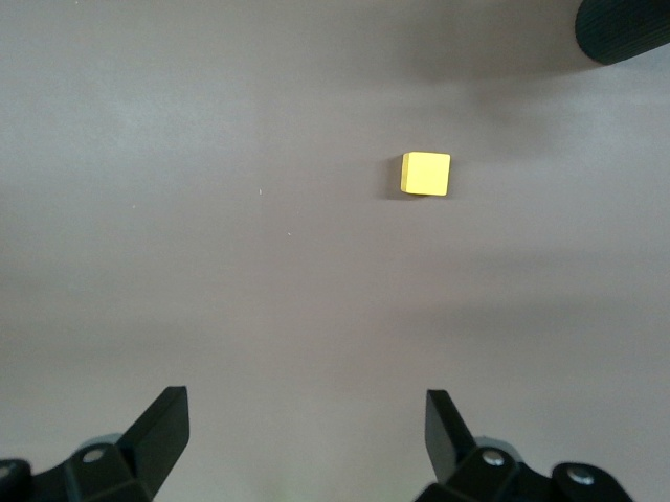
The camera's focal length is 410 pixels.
* **the yellow block width:** 0.055 metres.
* **depth to the yellow block:** 0.486 metres.
